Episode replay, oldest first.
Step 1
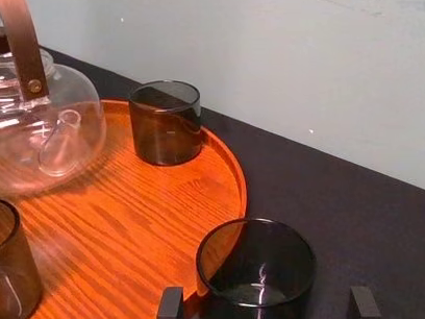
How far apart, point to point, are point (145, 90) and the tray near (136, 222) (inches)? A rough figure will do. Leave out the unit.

5

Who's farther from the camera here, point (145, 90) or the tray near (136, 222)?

point (145, 90)

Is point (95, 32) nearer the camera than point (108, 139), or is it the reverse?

point (108, 139)

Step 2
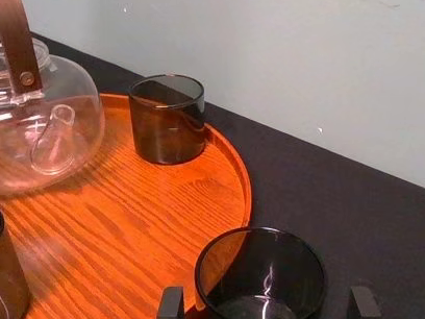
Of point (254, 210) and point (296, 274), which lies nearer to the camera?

point (296, 274)

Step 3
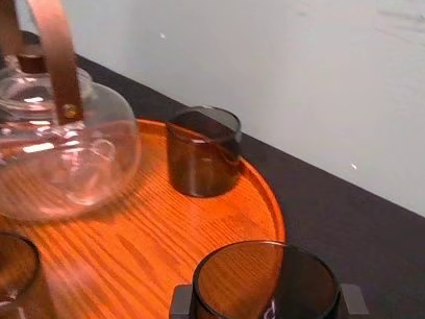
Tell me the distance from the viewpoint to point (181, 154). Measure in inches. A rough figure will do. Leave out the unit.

14

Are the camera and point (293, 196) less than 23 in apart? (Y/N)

Y

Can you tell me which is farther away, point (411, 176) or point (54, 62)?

point (411, 176)

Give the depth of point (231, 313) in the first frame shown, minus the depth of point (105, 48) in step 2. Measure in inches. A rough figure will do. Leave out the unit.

-15

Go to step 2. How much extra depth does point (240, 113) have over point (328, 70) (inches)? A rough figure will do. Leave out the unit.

4

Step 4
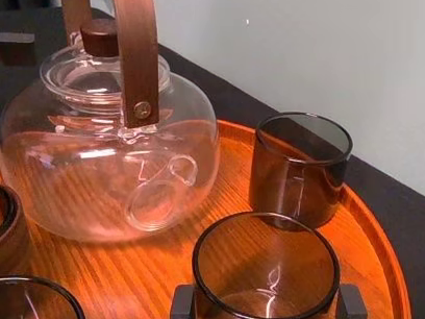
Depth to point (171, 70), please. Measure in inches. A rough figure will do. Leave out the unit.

21

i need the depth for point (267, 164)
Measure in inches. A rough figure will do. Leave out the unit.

11

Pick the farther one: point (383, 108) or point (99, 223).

point (383, 108)

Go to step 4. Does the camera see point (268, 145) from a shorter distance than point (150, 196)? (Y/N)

N

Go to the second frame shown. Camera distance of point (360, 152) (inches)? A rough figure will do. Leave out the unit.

15

